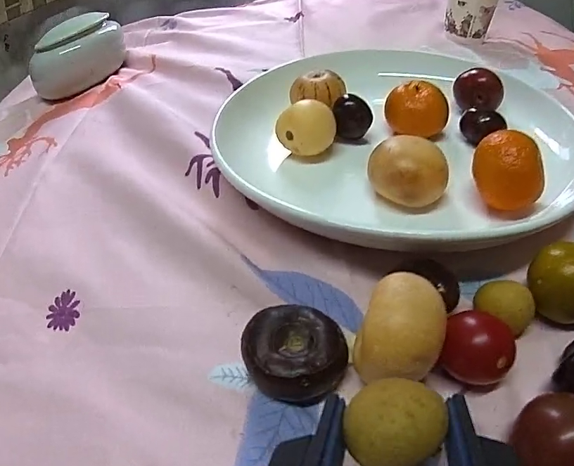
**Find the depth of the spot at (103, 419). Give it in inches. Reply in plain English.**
The range from the camera to the spot at (103, 419) is 6.6 inches.

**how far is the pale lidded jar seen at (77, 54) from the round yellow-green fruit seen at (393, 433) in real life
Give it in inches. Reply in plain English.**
Measured point to point, the round yellow-green fruit seen at (393, 433) and the pale lidded jar seen at (77, 54) are 21.6 inches apart.

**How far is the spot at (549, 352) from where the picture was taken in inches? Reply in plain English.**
In this image, the depth of the spot at (549, 352) is roughly 6.4 inches.

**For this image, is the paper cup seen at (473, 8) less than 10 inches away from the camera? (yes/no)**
no

